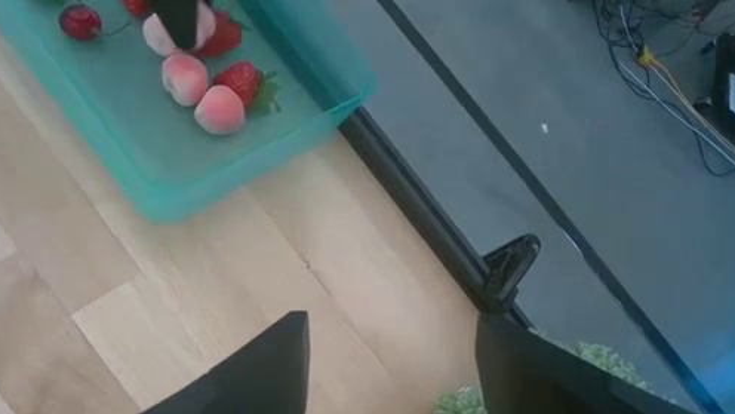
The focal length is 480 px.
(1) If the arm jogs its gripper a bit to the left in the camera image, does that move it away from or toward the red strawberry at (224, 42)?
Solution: toward
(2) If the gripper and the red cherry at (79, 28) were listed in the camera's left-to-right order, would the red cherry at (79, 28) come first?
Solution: yes
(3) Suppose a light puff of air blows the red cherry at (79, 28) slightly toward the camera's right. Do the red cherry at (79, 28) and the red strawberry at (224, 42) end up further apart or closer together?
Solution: closer together
